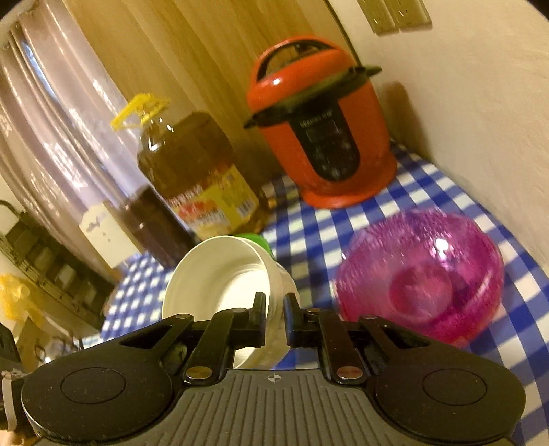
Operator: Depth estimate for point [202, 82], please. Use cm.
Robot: 46.7 cm
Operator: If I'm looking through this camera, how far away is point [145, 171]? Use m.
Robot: 0.415 m
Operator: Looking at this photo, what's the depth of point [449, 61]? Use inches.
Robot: 7.7 in
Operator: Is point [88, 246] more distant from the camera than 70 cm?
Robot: yes
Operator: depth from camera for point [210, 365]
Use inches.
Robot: 2.4 in
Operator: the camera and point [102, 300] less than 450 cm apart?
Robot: yes
